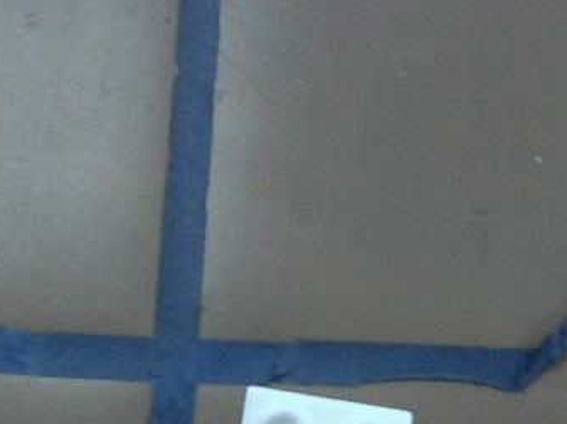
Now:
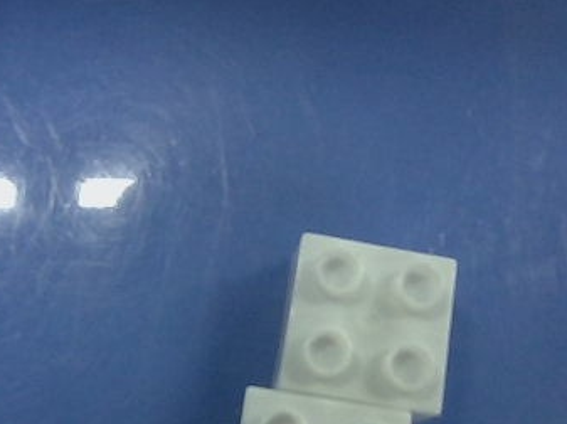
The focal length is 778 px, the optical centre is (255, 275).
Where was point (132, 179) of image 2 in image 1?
out of view
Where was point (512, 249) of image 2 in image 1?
out of view
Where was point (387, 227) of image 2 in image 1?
out of view
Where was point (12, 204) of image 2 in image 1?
out of view
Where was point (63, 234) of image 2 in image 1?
out of view
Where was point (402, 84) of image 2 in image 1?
out of view
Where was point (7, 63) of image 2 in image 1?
out of view
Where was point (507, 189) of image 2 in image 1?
out of view
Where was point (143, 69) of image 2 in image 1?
out of view
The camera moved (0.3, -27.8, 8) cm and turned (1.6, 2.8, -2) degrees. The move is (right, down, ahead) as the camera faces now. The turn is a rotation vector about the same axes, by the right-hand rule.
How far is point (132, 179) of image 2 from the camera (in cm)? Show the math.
Match in image 1: out of view, so can't triangulate
Depth by eye ≈ 17.7 cm
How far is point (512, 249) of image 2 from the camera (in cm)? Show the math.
Match in image 1: out of view, so can't triangulate
Depth by eye ≈ 17.9 cm
